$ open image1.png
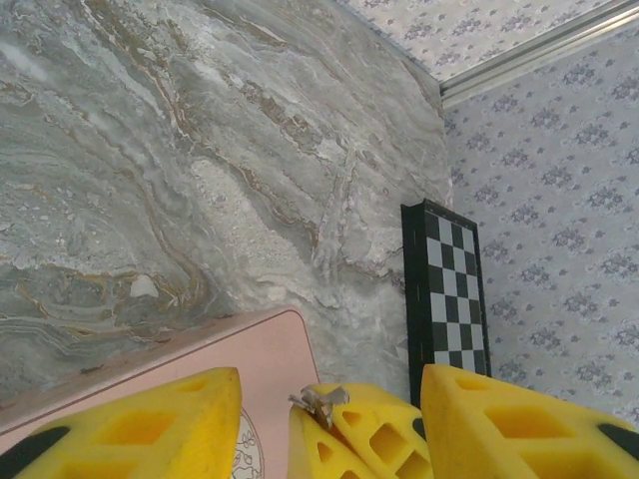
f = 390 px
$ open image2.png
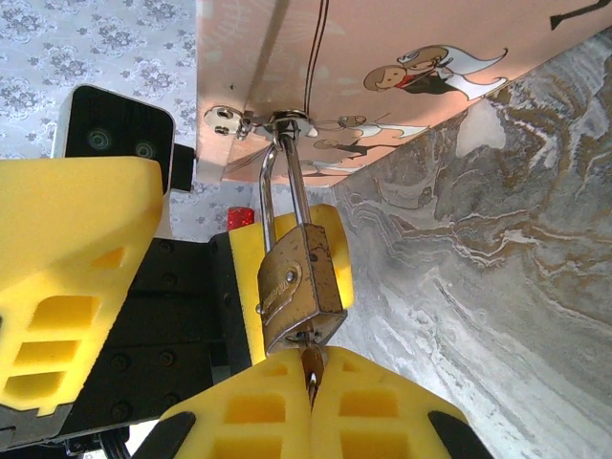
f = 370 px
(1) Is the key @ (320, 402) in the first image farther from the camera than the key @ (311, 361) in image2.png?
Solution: Yes
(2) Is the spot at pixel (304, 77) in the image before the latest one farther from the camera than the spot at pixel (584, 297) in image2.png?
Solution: Yes
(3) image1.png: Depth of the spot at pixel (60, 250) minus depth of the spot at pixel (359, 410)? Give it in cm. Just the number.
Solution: 15.0
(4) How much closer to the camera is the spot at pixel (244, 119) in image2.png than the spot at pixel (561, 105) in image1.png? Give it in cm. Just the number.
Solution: 57.0
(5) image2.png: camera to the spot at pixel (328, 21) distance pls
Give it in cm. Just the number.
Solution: 7.5
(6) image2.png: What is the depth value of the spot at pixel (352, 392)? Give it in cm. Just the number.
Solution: 7.2
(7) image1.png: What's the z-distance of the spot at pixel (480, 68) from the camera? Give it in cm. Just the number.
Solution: 76.2
